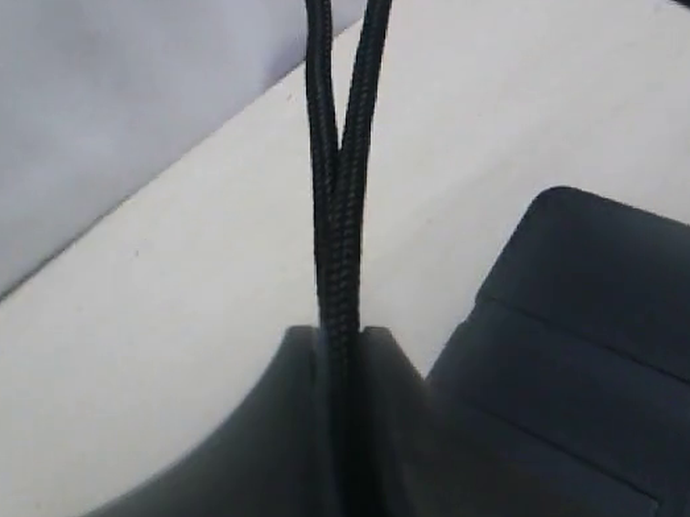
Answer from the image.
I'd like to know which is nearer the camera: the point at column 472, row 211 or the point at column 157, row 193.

The point at column 472, row 211

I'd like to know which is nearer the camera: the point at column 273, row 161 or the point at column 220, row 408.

The point at column 220, row 408

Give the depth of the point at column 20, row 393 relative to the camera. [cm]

37.1 cm

